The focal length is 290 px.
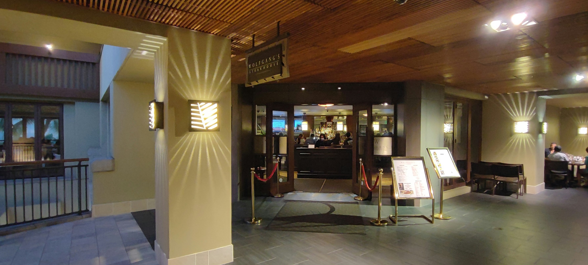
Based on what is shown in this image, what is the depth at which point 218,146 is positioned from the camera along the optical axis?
3.30 m

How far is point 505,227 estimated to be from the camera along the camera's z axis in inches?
184

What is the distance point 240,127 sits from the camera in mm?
6503

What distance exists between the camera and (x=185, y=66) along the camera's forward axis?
3.08m

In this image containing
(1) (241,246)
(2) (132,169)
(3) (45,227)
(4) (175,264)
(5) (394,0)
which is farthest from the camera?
(2) (132,169)

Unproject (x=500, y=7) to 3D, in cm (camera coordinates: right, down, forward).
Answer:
(174, -105, 243)

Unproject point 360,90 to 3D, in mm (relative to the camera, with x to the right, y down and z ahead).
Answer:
(1485, -934, 6394)

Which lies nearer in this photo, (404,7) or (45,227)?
(404,7)

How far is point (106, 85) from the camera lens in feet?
20.6

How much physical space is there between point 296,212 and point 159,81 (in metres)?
3.39

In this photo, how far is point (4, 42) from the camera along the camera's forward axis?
19.5ft

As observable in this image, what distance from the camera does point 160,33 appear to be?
9.60 ft

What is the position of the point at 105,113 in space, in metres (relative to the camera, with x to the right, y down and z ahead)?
(-4.97, -0.49, 7.65)

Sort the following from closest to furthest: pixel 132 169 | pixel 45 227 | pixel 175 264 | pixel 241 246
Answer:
pixel 175 264 → pixel 241 246 → pixel 45 227 → pixel 132 169

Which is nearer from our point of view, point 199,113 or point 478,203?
point 199,113

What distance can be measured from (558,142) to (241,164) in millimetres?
12812

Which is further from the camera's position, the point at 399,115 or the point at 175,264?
the point at 399,115

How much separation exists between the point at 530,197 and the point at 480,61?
486cm

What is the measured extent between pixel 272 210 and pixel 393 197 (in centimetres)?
252

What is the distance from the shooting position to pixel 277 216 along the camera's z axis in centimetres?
518

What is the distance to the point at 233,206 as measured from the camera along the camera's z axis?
5871mm

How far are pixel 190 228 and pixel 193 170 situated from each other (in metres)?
0.63

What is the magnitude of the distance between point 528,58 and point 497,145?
464 centimetres
